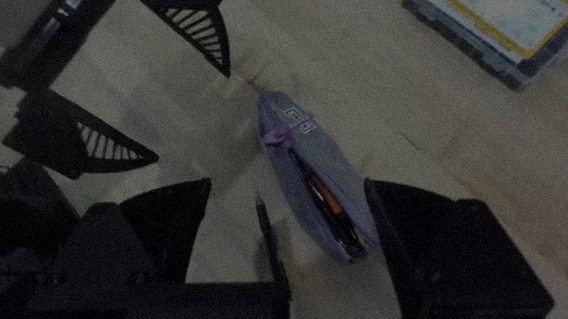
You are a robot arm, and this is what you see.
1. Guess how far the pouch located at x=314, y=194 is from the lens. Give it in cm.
36.0 cm.
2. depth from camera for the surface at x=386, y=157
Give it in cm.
43.1 cm.
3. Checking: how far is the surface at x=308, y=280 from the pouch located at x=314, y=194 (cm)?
11.9 cm.
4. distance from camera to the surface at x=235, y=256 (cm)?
42.6 cm.
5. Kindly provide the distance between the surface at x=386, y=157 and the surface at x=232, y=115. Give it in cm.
21.2 cm.
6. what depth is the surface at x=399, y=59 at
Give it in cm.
45.8 cm.
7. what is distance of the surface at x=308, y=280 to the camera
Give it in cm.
41.0 cm.
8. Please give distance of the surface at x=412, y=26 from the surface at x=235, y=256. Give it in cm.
38.6 cm.
